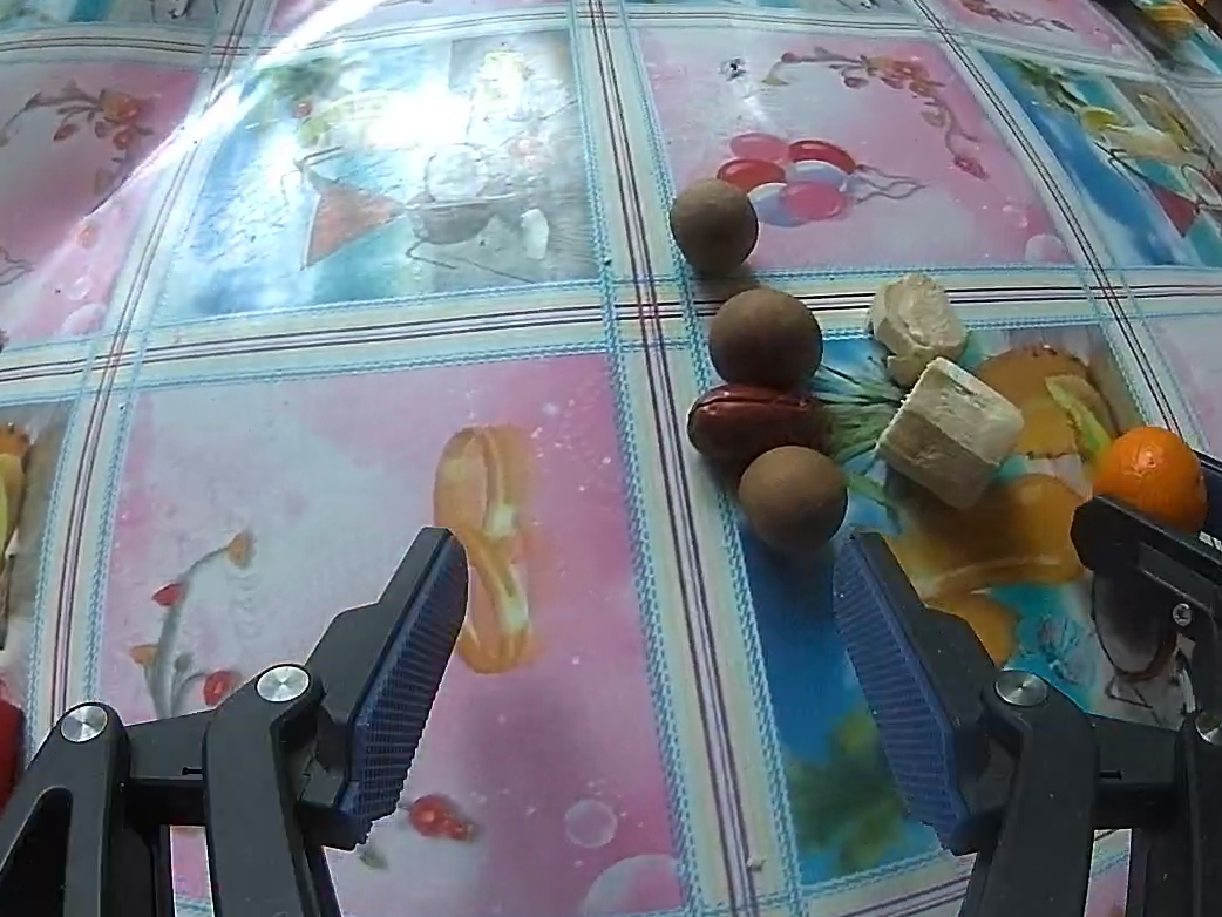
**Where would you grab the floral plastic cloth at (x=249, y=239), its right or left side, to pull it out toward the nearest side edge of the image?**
left

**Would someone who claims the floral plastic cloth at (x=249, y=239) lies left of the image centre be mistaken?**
no

